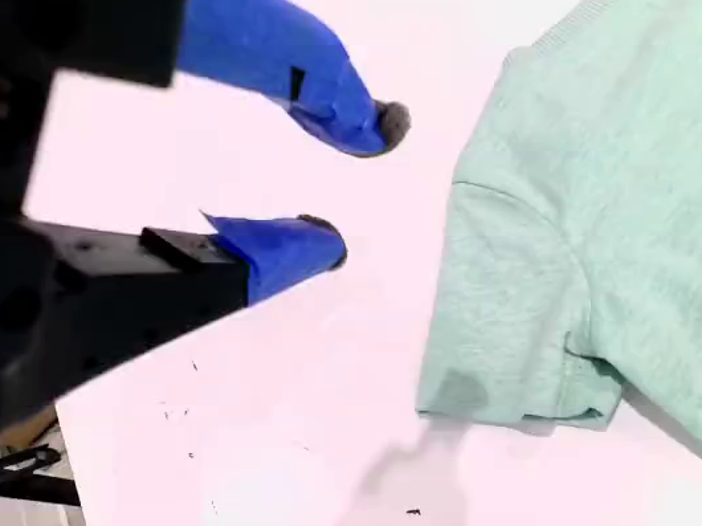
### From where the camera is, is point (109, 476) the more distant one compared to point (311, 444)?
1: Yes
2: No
1

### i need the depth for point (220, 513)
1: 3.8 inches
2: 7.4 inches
2

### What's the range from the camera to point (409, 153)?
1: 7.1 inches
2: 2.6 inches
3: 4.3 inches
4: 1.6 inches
1

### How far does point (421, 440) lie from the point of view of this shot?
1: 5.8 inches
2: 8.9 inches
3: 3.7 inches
1

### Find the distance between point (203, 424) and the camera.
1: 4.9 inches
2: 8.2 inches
2

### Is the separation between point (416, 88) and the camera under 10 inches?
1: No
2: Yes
2

